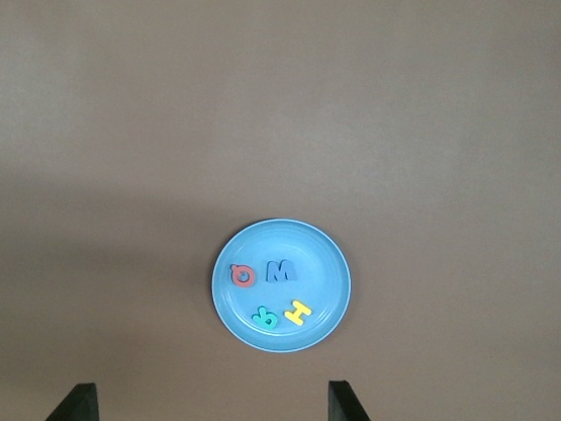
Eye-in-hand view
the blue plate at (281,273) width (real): 19.8 cm
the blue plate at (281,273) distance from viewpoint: 57.2 cm
